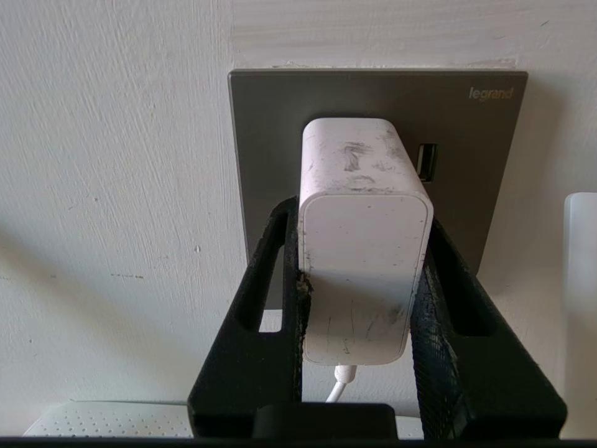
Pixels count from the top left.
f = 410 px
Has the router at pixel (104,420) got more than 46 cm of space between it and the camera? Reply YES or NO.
NO
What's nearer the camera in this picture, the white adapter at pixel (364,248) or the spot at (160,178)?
It's the white adapter at pixel (364,248).
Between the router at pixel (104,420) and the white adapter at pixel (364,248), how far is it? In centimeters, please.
That's roughly 16.9 cm.
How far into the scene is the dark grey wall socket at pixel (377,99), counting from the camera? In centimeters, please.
11.8 cm from the camera.
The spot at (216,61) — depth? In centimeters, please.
About 12.2 cm.
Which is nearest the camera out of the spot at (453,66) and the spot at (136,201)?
Closer: the spot at (453,66)
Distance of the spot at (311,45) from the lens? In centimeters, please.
11.9 cm from the camera.
